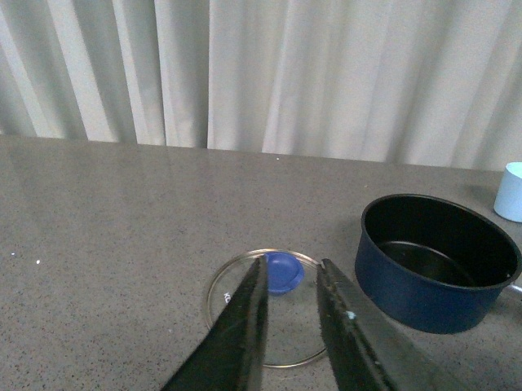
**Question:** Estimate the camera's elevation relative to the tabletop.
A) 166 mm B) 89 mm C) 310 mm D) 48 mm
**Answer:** C) 310 mm

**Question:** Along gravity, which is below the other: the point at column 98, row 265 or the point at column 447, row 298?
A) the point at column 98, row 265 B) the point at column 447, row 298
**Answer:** A) the point at column 98, row 265

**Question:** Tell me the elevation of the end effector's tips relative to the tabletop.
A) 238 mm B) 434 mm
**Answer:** A) 238 mm

